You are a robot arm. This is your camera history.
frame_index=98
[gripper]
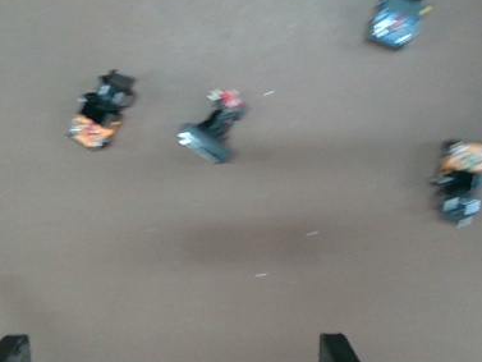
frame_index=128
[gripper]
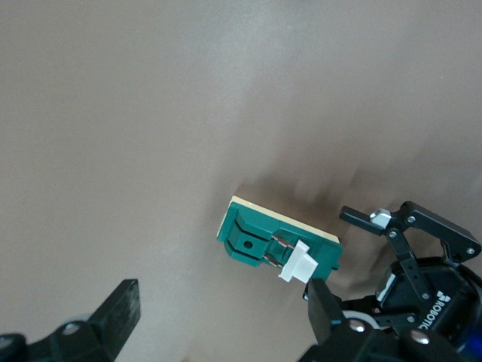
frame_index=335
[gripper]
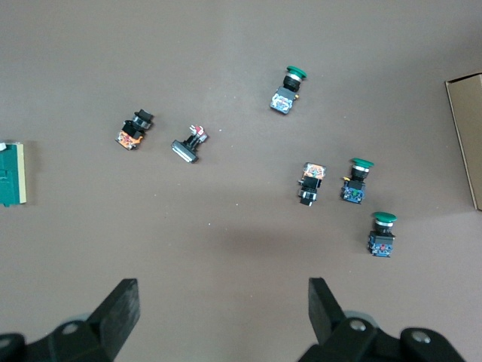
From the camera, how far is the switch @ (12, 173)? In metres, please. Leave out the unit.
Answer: 0.562
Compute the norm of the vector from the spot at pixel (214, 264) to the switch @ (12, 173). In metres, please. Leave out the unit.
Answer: 0.430
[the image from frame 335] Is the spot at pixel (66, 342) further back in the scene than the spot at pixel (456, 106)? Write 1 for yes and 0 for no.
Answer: 0
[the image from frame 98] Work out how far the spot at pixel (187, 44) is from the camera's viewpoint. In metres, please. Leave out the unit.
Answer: 0.468
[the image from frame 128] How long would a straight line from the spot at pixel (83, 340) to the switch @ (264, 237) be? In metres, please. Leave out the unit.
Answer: 0.180
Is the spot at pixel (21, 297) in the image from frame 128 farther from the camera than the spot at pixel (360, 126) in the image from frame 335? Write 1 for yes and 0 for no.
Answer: 0
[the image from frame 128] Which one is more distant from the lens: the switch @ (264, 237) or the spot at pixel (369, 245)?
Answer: spot at pixel (369, 245)
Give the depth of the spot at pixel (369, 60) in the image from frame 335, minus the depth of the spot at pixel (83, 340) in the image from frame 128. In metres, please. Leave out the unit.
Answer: 0.417
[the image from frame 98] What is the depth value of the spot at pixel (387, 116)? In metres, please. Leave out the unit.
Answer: 0.476
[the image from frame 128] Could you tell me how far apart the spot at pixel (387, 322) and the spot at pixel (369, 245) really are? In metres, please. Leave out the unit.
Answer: 0.080
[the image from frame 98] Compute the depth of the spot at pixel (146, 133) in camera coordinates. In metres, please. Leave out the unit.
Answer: 0.487
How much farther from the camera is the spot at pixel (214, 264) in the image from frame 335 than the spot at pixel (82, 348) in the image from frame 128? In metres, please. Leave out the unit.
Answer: 0.492
